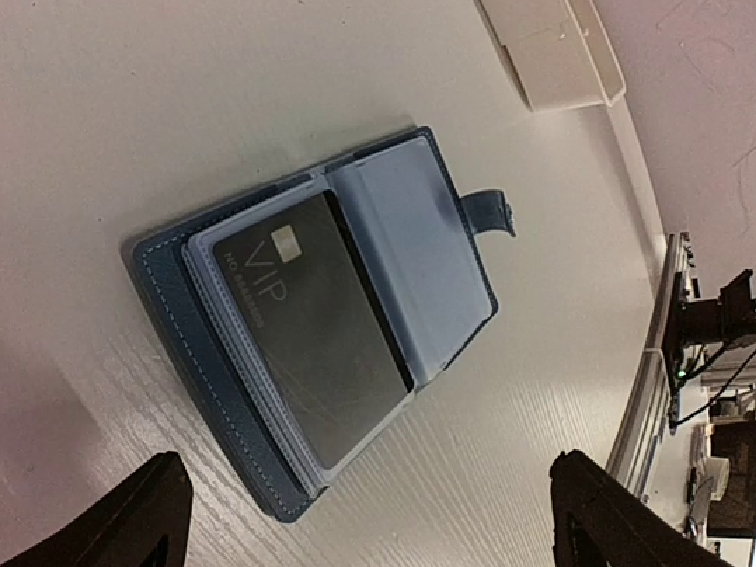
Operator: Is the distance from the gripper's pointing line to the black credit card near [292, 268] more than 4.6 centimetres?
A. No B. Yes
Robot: A
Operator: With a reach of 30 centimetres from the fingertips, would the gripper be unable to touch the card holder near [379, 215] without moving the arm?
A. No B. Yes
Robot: A
